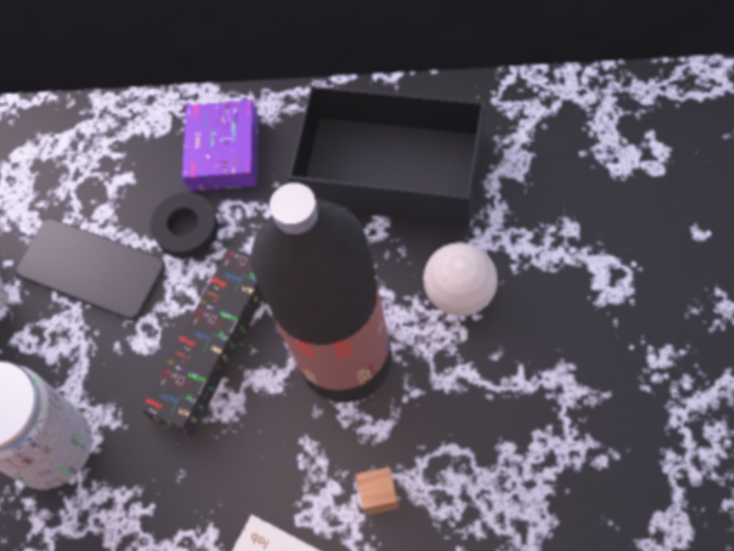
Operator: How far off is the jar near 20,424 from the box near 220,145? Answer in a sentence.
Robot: In the real scene, the box near 220,145 and the jar near 20,424 are separated by 354 mm, point to point.
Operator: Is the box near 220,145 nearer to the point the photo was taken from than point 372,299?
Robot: No.
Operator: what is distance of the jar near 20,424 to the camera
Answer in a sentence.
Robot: In this image, the depth of the jar near 20,424 is roughly 835 mm.
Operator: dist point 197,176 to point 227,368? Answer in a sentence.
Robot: The 3D distance between point 197,176 and point 227,368 comes to 199 mm.
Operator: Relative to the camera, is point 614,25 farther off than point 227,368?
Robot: Yes.
